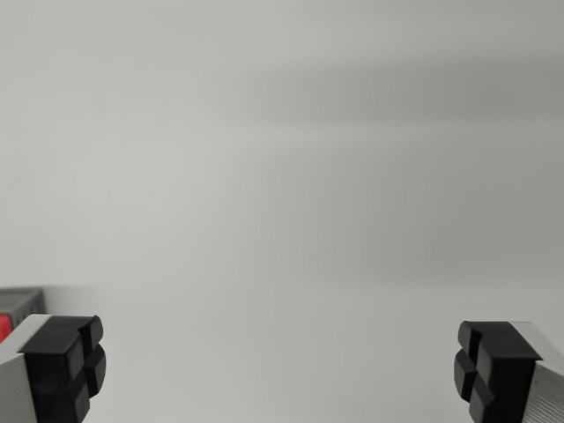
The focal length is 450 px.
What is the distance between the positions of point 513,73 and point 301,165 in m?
0.205

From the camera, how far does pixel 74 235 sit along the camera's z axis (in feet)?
1.443

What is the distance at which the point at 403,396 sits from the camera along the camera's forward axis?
0.471m

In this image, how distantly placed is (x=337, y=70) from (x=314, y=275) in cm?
19.6

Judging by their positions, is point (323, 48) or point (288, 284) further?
point (288, 284)

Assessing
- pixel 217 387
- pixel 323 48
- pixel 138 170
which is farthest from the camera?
pixel 217 387

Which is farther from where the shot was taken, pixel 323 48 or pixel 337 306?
pixel 337 306

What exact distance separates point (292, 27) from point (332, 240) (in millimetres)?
198

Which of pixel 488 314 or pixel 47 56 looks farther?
pixel 488 314

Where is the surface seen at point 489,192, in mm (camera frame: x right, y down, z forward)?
(189, -19, 424)

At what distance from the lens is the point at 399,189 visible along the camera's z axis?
0.425m

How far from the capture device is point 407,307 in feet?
1.477

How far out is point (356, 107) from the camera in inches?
16.11

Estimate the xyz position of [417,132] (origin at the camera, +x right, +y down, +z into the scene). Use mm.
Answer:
(118, -74, 413)

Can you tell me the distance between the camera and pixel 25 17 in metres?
0.397

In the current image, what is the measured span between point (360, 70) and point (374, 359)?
28.6 centimetres

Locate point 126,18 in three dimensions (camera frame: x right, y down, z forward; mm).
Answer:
(-143, -171, 396)

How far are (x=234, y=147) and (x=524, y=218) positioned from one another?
11.18 inches

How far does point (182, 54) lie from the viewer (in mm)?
401

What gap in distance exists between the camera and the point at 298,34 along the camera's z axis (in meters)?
0.396

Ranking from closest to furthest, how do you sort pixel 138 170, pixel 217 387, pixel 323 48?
pixel 323 48
pixel 138 170
pixel 217 387

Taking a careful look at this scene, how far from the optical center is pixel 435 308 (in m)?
0.450

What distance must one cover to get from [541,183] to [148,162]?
1.214ft
